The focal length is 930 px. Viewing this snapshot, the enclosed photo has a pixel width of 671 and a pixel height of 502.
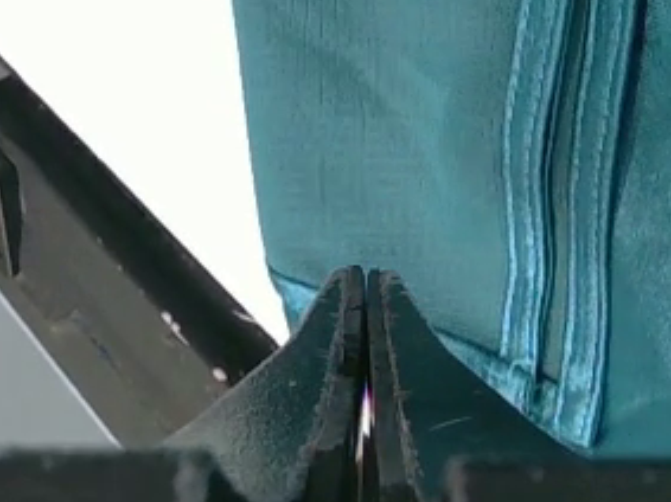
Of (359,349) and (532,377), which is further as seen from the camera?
(532,377)

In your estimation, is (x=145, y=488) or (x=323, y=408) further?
(x=323, y=408)

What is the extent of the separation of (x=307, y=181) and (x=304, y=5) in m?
0.041

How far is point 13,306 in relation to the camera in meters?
0.465

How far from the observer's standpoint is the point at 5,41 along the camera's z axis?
34.1 cm

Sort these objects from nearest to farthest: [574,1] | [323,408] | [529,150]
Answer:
[323,408]
[574,1]
[529,150]

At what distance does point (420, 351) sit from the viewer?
105 mm

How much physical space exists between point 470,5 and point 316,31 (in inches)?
1.48

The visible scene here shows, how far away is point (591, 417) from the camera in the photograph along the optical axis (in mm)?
184

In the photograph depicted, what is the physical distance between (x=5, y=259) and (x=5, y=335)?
9.2 cm

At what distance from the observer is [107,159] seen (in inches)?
12.47

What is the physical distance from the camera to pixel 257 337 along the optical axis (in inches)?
11.79

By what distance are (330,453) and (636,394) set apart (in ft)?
0.375

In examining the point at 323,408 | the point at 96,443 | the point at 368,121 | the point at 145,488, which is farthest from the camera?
the point at 96,443

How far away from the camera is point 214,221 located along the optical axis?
27.6 centimetres

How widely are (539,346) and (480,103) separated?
5.2 cm

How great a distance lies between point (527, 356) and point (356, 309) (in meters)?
0.077

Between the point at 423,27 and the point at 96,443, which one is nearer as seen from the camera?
the point at 423,27

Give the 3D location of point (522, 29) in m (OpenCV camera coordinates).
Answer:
(0.031, -0.037, 0.150)

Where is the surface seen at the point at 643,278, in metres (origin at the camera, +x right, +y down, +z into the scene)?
(0.055, 0.005, 0.163)

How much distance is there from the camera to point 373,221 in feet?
0.651

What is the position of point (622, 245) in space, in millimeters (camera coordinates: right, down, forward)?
(51, -1, 163)

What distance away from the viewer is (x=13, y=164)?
0.381 metres
